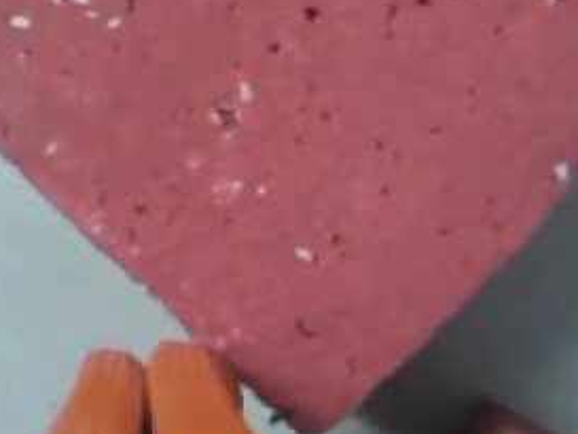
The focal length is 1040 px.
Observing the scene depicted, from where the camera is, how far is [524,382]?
16.4cm

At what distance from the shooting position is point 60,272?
16.9 cm

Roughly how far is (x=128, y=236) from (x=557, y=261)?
2.82 inches

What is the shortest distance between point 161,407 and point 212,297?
0.027m

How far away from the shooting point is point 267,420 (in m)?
0.168

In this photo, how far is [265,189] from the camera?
0.404 feet

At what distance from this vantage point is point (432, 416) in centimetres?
16.6

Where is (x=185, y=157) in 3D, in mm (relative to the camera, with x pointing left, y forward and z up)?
(12, 124, 7)

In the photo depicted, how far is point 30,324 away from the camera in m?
0.169

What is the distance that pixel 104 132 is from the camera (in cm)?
12.5

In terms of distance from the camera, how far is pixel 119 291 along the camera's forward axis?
169 millimetres

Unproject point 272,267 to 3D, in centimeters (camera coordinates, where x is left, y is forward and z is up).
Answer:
(0.2, 12.3, -0.6)

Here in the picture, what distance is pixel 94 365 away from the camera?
4.25 inches

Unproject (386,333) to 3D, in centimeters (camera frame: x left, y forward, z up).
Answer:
(-1.1, 12.1, -1.3)
